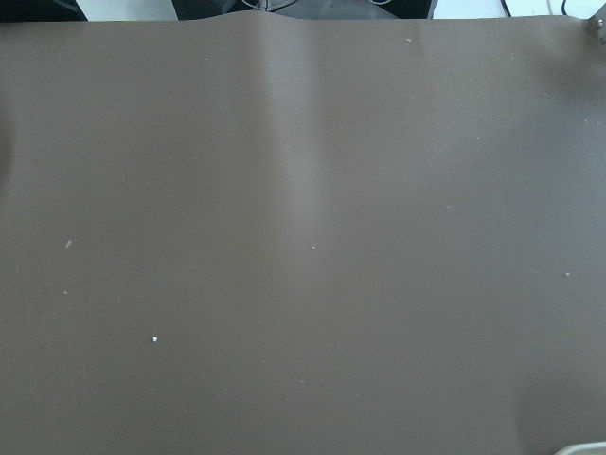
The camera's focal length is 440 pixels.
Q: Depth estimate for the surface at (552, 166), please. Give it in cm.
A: 37.5 centimetres
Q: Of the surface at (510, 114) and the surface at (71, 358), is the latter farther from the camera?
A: nope
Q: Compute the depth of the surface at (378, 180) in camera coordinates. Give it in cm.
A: 36.5 centimetres
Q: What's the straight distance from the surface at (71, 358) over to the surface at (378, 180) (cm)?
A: 27.2 centimetres
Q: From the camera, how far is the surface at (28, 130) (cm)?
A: 36.4 centimetres
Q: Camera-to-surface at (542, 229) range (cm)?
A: 36.1 centimetres
